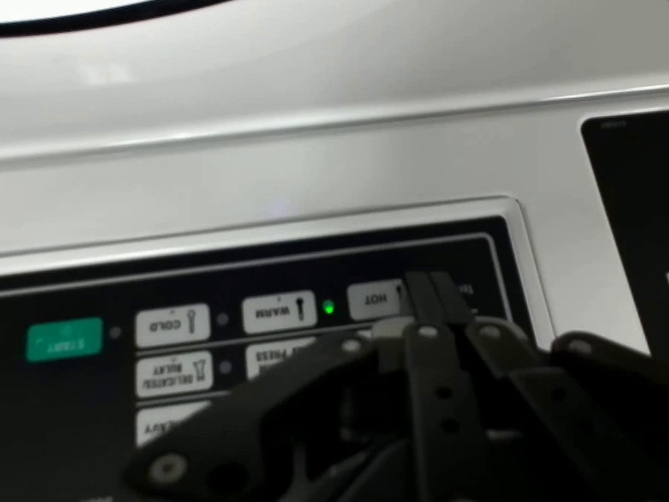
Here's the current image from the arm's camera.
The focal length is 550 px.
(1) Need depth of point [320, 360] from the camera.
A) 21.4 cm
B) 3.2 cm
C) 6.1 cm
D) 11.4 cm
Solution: D
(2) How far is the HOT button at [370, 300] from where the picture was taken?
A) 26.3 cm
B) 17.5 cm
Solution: B
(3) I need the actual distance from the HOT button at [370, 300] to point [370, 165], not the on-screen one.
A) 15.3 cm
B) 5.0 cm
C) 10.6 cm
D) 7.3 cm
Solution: B
